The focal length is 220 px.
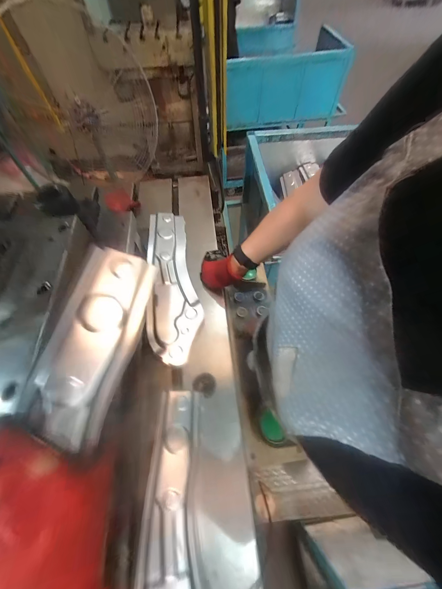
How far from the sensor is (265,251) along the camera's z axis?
436 mm

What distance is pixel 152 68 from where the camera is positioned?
1.937 meters

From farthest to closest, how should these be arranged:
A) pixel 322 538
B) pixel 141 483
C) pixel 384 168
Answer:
1. pixel 322 538
2. pixel 141 483
3. pixel 384 168

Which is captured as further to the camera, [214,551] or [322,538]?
[322,538]

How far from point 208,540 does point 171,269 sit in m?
0.535

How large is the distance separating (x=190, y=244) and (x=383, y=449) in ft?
2.074

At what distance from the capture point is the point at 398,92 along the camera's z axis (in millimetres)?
234

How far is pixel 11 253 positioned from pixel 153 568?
54.2 cm

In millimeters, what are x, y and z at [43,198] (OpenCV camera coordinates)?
(-343, -185, 425)

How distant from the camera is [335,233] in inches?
7.50

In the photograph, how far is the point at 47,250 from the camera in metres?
0.386

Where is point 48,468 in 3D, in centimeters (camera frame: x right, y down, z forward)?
(-12.7, 12.9, 16.3)

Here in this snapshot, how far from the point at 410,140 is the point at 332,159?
138 mm

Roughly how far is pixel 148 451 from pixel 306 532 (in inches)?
45.85

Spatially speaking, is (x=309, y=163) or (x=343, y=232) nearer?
(x=343, y=232)

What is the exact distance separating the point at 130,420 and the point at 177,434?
5.16 inches

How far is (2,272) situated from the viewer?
0.359 m

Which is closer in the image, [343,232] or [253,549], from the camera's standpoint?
[343,232]

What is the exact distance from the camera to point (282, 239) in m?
0.411

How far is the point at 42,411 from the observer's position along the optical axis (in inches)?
8.03

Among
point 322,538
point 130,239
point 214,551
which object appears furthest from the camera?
point 322,538

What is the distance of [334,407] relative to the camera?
0.165 meters

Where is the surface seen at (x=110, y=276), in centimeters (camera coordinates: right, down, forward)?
(-13.2, -2.2, 26.4)
